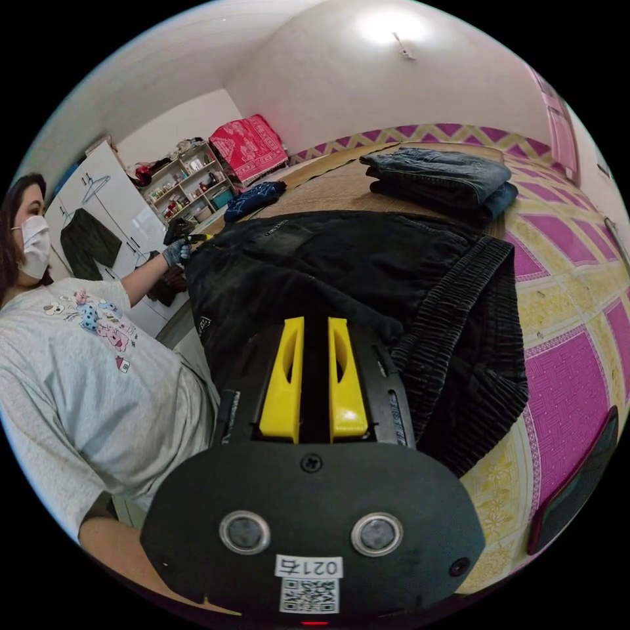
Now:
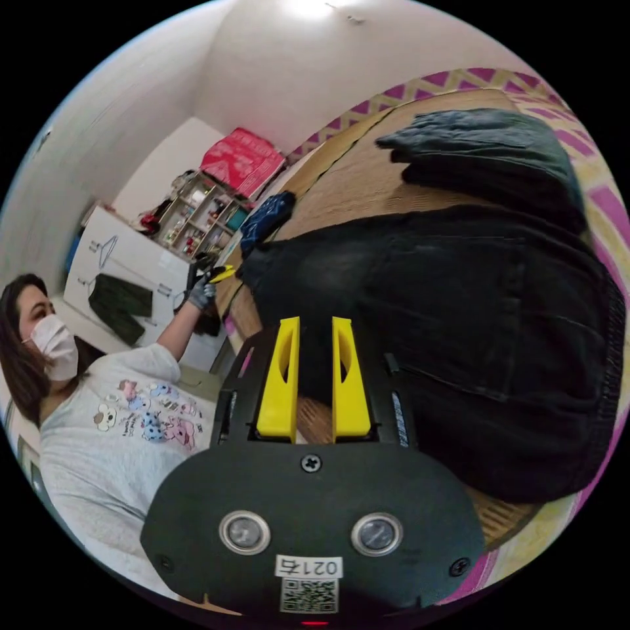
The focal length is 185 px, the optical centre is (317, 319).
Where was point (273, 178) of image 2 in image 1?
[270, 172]
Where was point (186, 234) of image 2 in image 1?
[171, 197]
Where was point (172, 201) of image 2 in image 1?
[171, 161]
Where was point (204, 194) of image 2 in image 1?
[202, 165]
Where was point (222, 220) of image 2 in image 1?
[209, 195]
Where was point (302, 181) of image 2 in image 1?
[296, 178]
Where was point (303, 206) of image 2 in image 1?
[290, 196]
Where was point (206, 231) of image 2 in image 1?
[191, 201]
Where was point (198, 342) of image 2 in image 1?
[149, 307]
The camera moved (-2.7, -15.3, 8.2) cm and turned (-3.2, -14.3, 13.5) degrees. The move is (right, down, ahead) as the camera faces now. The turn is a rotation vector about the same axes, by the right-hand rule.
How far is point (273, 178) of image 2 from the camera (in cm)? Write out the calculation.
In image 1: (270, 172)
Lens distortion: too large to triangulate
Depth ≈ 253.5 cm
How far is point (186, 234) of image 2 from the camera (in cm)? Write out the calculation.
In image 1: (171, 197)
Lens distortion: too large to triangulate
Depth ≈ 251.8 cm
